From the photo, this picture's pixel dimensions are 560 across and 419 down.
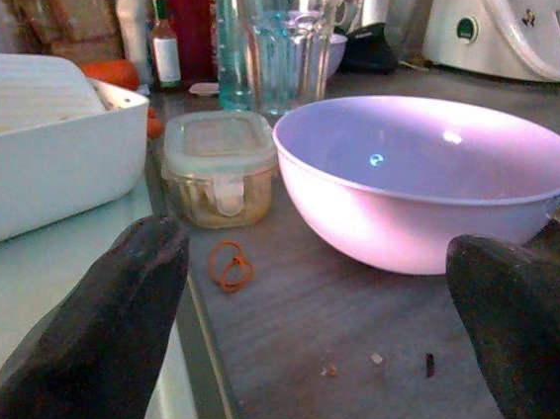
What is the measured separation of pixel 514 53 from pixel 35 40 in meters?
0.61

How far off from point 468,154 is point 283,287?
147 millimetres

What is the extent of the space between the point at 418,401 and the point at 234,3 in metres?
0.33

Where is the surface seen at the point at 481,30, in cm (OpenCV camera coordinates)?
(29.5, -26.3, 58.1)

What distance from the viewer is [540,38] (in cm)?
52.1

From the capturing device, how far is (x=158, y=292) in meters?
0.08

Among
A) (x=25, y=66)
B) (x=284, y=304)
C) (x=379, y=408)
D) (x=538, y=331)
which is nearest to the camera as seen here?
(x=538, y=331)

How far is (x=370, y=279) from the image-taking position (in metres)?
0.20

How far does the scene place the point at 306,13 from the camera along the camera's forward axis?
315 millimetres

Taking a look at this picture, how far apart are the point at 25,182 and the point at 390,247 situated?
18.2cm

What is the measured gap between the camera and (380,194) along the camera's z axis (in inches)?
5.99

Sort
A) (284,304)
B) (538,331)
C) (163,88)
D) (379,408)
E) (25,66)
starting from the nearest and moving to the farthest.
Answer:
1. (538,331)
2. (379,408)
3. (284,304)
4. (25,66)
5. (163,88)

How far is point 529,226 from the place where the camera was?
0.16 meters

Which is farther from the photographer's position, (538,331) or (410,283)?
(410,283)

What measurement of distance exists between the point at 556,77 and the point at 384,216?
20.32 inches

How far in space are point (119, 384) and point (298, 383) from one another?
0.327ft

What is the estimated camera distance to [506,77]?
0.58m

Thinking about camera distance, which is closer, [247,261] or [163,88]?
[247,261]

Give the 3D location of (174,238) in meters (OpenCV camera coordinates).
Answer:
(-0.023, 0.006, 0.088)

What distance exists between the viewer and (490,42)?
0.57 metres

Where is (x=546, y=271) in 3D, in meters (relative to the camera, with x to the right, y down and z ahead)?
(0.049, 0.011, 0.072)

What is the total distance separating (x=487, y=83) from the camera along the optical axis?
592 mm
